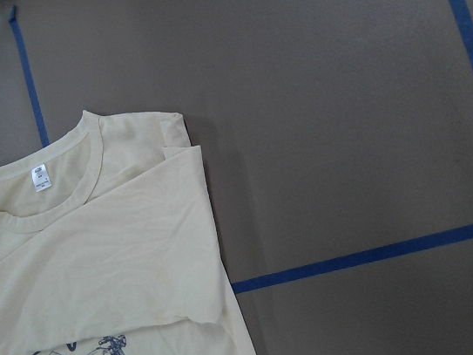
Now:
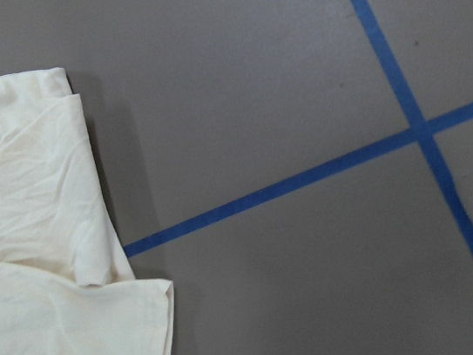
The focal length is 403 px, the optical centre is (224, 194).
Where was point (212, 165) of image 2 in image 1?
[320, 222]
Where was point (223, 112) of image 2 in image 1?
[335, 175]
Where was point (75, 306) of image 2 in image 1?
[186, 331]
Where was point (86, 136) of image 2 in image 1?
[205, 186]
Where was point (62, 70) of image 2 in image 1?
[181, 117]
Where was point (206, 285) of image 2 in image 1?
[308, 329]
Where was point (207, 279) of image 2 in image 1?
[309, 324]
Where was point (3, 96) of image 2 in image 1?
[122, 133]
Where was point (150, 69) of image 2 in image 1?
[265, 124]
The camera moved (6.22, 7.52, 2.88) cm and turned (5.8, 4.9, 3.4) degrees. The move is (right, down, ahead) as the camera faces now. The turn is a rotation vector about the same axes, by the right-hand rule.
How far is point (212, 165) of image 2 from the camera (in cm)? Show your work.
In image 1: (320, 222)
Lens distortion: small
Corrected for the turn = (320, 222) rotated by (-5.8, -4.9, -3.4) degrees = (288, 258)
Disparity in y = 258 − 165 = 93 px
Pixels from centre = 258 − 194 = 64 px
Depth = (focal length × move down − pixels from centre × move ahead) / disparity = (403 × 7.52 − 64 × 2.88) / 93 = (3030.56 − 184.32) / 93 = 2846.24 / 93 = 30.6 cm
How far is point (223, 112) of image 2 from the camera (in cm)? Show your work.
In image 1: (335, 175)
Lens distortion: small
Corrected for the turn = (335, 175) rotated by (-5.8, -4.9, -3.4) degrees = (299, 210)
Disparity in y = 210 − 112 = 98 px
Pixels from centre = 210 − 194 = 16 px
Depth = (focal length × move down − pixels from centre × move ahead) / disparity = (403 × 7.52 − 16 × 2.88) / 98 = (3030.56 − 46.08) / 98 = 2984.48 / 98 = 30.5 cm
